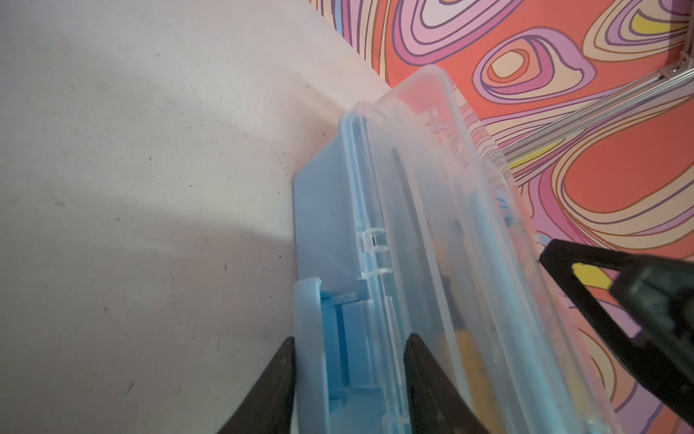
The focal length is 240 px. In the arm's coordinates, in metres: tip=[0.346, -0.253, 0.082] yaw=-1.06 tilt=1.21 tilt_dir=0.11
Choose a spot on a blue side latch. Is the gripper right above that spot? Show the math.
Blue side latch: at (305, 338)
Going straight down, the gripper lands at: (256, 362)
Offset right in the image ≈ -0.019 m (measured in the arm's xy plane; from this camera angle, the point appears right of the landing spot)
Offset up in the image ≈ 0.004 m
Image right, in the arm's axes = (cos(yaw), sin(yaw)) = (cos(-1.06), sin(-1.06)) = (0.489, -0.872)
Image up, in the arm's axes = (-sin(yaw), cos(yaw)) = (0.872, 0.489)
Move = offset right × image right + offset up × image up = -0.019 × (0.489, -0.872) + 0.004 × (0.872, 0.489) = (-0.006, 0.019) m
Target = tip + move = (0.346, -0.253) + (-0.006, 0.019) = (0.340, -0.234) m
Distance to move = √((-0.006)² + 0.019²) = 0.01992 m
Lined up (within 0.02 m)? 0.01992 < 0.02, so yes
